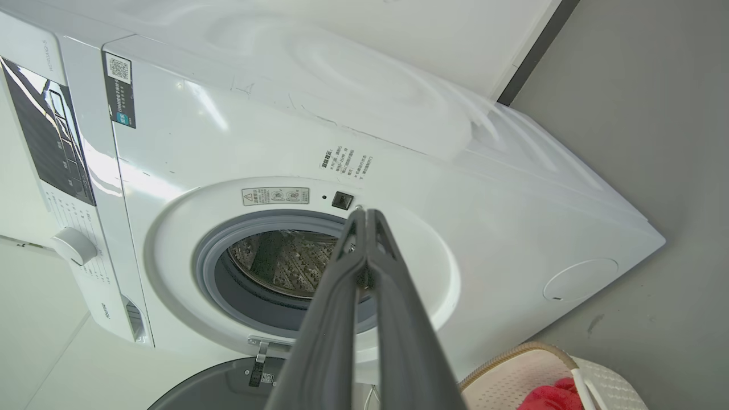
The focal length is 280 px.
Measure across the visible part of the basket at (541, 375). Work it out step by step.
True span: about 22.5 cm
Edge pixels: (467, 375), (619, 375)
Span in the image = 619 - 467 = 152 px
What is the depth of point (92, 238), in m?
0.375
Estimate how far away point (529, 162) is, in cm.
41.5
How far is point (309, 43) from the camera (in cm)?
48.6
